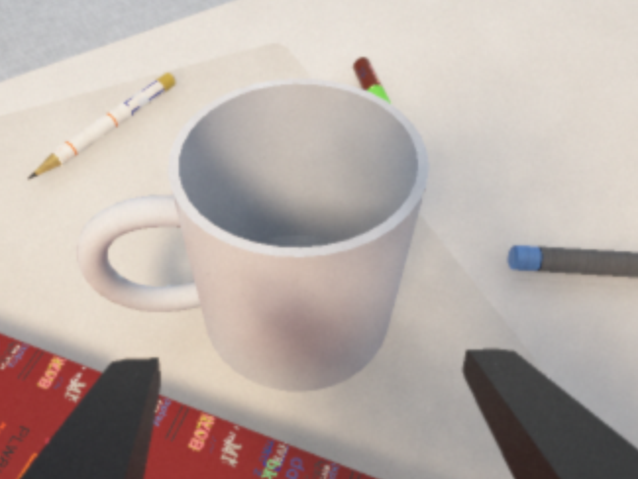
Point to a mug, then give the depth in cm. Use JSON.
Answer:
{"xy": [281, 195], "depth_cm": 22.8}

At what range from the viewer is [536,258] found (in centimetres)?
23.8

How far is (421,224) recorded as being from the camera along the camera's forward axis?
260 millimetres

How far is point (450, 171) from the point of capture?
28.4cm

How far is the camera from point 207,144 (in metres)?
0.185

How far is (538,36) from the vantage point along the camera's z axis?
36.4 cm

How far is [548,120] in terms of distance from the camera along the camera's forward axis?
1.021 feet

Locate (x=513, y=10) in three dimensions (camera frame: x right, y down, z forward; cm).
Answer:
(12.4, -14.7, 38.3)

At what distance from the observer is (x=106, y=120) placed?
0.954 ft

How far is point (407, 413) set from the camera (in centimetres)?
20.1

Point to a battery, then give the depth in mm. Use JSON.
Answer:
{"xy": [370, 79], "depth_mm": 315}
